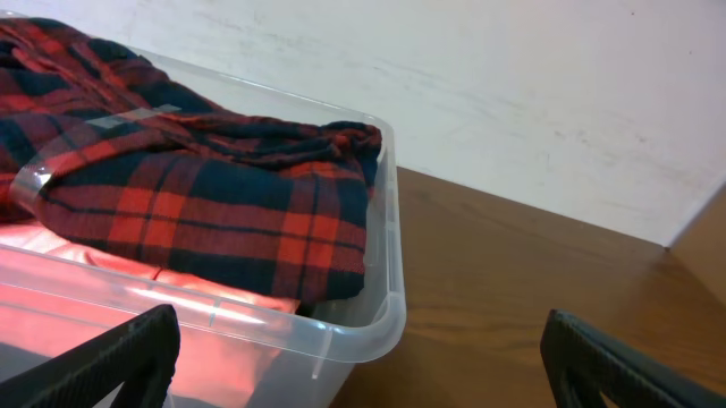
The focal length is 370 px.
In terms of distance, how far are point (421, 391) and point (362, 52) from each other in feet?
1.49

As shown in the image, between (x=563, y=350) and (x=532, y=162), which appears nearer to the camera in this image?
(x=563, y=350)

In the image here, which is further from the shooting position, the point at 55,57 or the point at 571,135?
the point at 571,135

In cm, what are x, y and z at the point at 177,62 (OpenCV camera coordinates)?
(-17.0, -13.1, 34.2)

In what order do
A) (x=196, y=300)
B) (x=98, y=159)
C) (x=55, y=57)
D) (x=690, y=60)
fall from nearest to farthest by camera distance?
(x=196, y=300), (x=98, y=159), (x=55, y=57), (x=690, y=60)

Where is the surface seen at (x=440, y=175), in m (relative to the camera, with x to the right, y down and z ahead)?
(0.139, -0.047, 0.630)

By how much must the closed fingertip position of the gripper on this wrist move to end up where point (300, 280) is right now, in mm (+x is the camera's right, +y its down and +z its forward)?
(-30, 4, 90)

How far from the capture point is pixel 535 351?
34.7 cm

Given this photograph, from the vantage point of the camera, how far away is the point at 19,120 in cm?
18.2

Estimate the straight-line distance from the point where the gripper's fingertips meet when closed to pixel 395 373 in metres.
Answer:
0.22

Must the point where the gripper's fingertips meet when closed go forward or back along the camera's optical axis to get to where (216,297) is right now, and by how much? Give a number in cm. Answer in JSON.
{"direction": "forward", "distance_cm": 5.2}

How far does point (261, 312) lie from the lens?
0.474 feet

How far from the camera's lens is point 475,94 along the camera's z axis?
0.56 metres

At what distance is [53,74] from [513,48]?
1.728 ft

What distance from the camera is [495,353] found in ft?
1.09

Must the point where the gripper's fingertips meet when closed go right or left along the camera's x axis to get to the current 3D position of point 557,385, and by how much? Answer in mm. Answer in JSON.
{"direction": "right", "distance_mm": 48}

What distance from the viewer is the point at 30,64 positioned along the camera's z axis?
0.24 meters

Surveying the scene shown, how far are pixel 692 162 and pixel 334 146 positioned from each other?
634 millimetres

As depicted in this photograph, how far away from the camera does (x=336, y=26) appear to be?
1.738ft

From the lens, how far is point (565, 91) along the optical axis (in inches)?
21.53

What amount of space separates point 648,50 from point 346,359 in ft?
2.03

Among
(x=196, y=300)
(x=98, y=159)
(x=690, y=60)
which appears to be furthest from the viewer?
(x=690, y=60)

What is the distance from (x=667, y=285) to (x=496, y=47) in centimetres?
43.2

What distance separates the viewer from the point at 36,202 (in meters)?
0.17

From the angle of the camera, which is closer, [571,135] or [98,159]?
[98,159]

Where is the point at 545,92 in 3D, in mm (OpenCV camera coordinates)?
(279, -166, 550)

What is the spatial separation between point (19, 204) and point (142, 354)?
0.15 m
